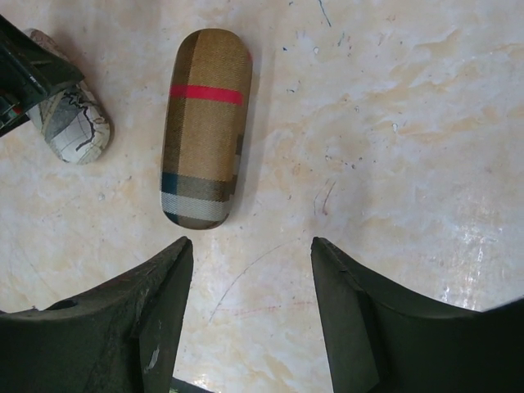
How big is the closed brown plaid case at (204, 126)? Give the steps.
Actual span ≈ 15.8 cm
Opposite edges: (191, 229), (218, 28)
Span in the image = √((218 - 191)² + (229 - 28)²) = 203 px
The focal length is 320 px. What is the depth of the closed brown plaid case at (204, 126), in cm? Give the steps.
Depth = focal length × actual span / span in the image = 320 × 15.8 / 203 = 24.9 cm
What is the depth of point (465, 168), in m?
0.212
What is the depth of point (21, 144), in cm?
37.8
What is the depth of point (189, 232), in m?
0.295
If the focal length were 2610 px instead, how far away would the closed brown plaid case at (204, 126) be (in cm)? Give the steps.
Depth = focal length × actual span / span in the image = 2610 × 15.8 / 203 = 203.1 cm
